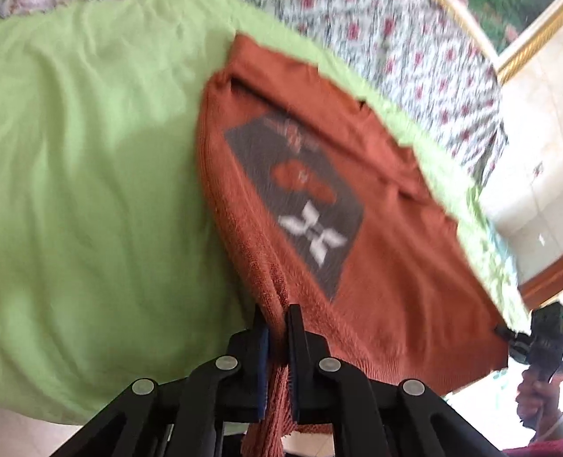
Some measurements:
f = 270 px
Input: depth of the point at (164, 133)
(Unit: centimeters) Round it.
Output: 18 centimeters
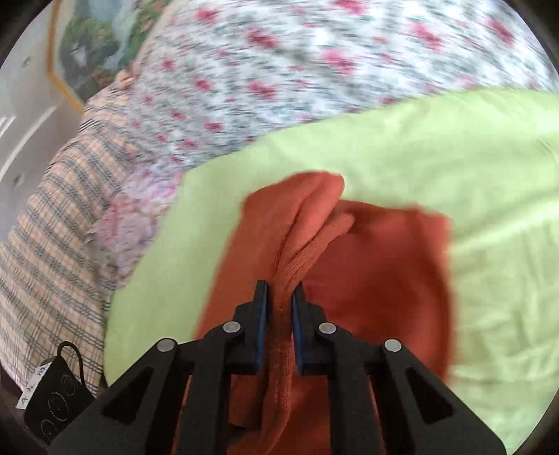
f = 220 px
Input: depth of the point at (244, 196)
(Unit: centimeters) Round it.
Output: 38 centimeters
